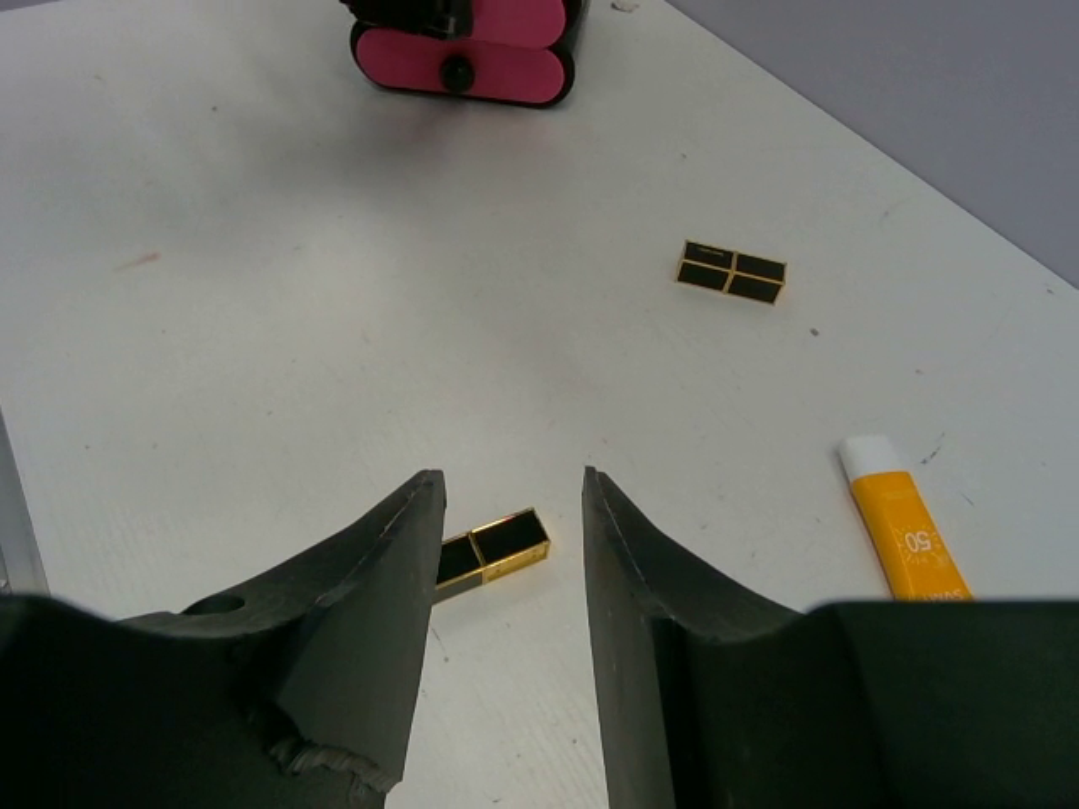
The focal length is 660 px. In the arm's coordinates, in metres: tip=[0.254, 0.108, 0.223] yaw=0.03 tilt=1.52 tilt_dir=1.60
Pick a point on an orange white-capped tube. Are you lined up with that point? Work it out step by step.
Orange white-capped tube: at (916, 560)
Where the gripper would land if it went straight down: (490, 702)
Offset right in the picture ~ 0.224 m
Offset up in the picture ~ 0.072 m
Picture right, in the arm's axes = (cos(yaw), sin(yaw)) = (cos(0.03), sin(0.03)) = (1.000, 0.030)
Picture up, in the arm's axes = (-sin(yaw), cos(yaw)) = (-0.030, 1.000)
Move = offset right * picture right + offset up * picture up = 0.224 * (1.000, 0.030) + 0.072 * (-0.030, 1.000) = (0.222, 0.079) m
Goal = tip + move = (0.254, 0.108) + (0.222, 0.079) = (0.476, 0.187) m
Length of the move = sqrt(0.222**2 + 0.079**2) = 0.236 m
Lined up (within 0.02 m)? 0.236 >= 0.02, so no
